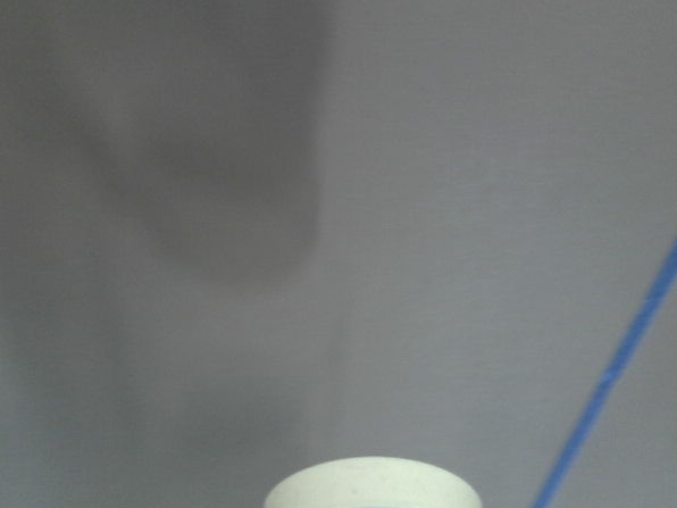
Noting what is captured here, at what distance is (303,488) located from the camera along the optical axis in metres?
0.145

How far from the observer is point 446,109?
8.59 inches

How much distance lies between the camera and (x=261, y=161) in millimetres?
229

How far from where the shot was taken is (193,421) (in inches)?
11.93

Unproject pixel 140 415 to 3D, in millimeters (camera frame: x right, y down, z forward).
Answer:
(-104, 85, 302)

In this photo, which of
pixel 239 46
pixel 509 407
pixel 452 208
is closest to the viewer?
pixel 239 46

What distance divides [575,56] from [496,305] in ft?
0.389

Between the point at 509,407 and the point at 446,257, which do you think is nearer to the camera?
the point at 446,257

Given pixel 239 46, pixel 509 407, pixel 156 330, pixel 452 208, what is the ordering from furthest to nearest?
pixel 509 407 > pixel 156 330 > pixel 452 208 > pixel 239 46

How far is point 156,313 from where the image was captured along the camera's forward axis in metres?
0.267

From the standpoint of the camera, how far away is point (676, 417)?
0.303 meters

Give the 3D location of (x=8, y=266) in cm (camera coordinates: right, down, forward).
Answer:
(-14.4, 0.5, 25.5)

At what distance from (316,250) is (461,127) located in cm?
8.3

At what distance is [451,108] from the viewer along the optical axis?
0.715ft

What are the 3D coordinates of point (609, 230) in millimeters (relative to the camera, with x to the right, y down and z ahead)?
(124, -11, 245)

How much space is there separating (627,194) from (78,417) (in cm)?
29.3

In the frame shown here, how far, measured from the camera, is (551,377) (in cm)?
28.9

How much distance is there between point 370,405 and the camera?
0.298m

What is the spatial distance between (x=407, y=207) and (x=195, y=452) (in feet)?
0.611

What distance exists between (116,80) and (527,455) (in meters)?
0.286

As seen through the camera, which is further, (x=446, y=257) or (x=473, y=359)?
(x=473, y=359)

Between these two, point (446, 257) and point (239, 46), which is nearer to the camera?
point (239, 46)

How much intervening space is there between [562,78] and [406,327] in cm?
13.4
